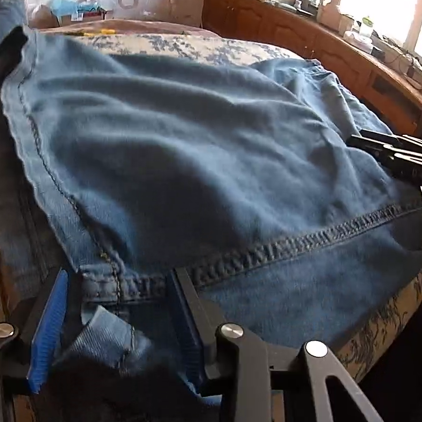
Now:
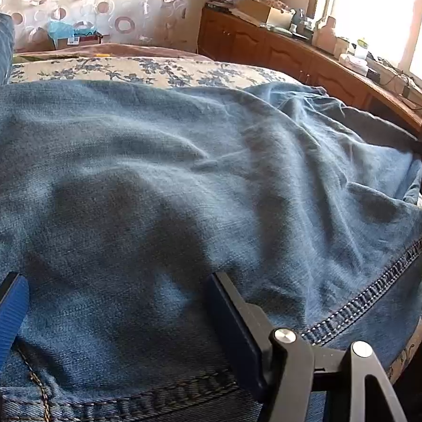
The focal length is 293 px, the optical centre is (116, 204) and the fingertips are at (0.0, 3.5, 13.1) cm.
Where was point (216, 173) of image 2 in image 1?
[232, 144]
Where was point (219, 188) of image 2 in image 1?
[235, 157]
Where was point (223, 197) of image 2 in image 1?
[235, 167]
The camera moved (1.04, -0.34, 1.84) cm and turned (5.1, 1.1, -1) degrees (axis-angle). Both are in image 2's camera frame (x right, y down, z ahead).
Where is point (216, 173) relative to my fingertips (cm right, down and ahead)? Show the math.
Match in image 1: (232, 144)
Lens distortion: too large to triangulate
Depth ~ 15.8 cm
Right of the camera ~ 5.6 cm
Down from the camera ~ -1.7 cm
Offset = (right, down, depth) - fingertips = (5.6, -1.7, 15.8) - (0.0, 3.5, 13.1) = (5.6, -5.2, 2.7) cm
Between the fingers? no
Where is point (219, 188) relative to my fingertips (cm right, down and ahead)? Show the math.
Match in image 1: (235, 157)
Lens distortion: too large to triangulate
Depth ~ 14.8 cm
Right of the camera ~ 5.4 cm
Down from the camera ~ -0.8 cm
Offset = (right, down, depth) - fingertips = (5.4, -0.8, 14.8) - (0.0, 3.5, 13.1) = (5.4, -4.3, 1.7) cm
Between the fingers? no
